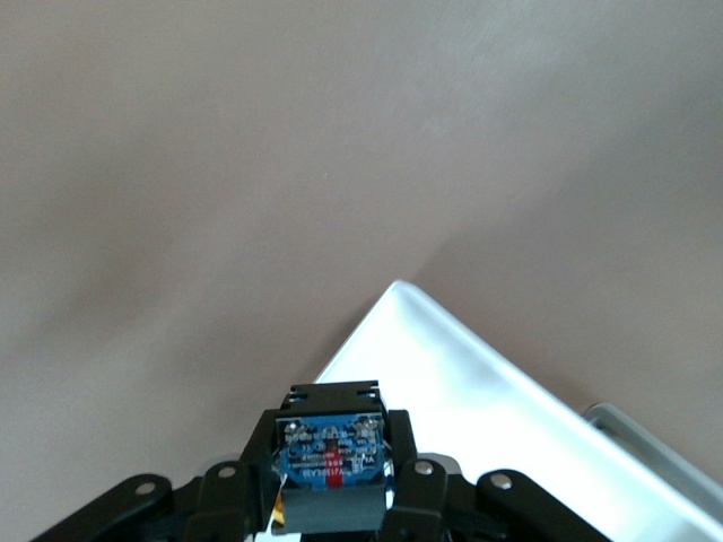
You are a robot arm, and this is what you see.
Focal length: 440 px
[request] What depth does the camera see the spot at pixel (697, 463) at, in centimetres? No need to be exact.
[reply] approx. 34 centimetres
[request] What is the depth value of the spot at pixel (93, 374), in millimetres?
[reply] approx. 344 millimetres
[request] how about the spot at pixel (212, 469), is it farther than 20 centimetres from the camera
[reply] no
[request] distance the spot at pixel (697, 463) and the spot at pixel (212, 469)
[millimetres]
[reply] approx. 390 millimetres
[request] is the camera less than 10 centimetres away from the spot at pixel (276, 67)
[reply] no
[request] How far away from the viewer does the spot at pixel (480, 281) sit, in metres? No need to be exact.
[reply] approx. 0.33 metres
